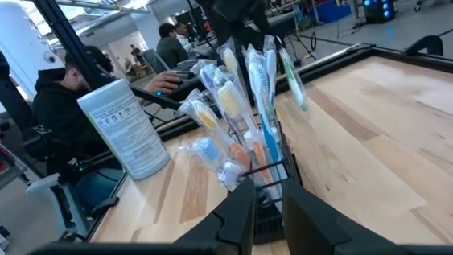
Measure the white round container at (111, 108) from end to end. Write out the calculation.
True span ~ 21.3 cm
Opposite edges: (99, 88), (152, 174)
Span in pixels = sqrt((152 - 99)**2 + (174 - 88)**2) = 101 px
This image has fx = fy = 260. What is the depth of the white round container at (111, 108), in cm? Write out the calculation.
Depth = focal length * true span / span in pixels = 260 * 21.3 / 101 = 54.8 cm
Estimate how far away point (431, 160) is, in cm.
32.2
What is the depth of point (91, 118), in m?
0.55
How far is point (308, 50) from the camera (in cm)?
445.6
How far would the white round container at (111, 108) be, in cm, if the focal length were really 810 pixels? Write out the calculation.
Depth = focal length * true span / span in pixels = 810 * 21.3 / 101 = 170.8 cm
